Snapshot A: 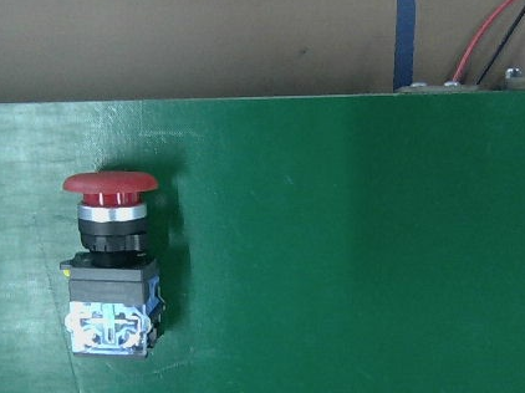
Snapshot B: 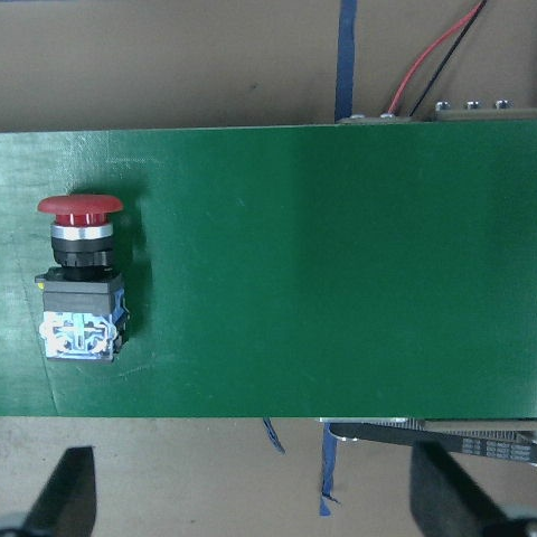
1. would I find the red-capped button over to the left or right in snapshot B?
left
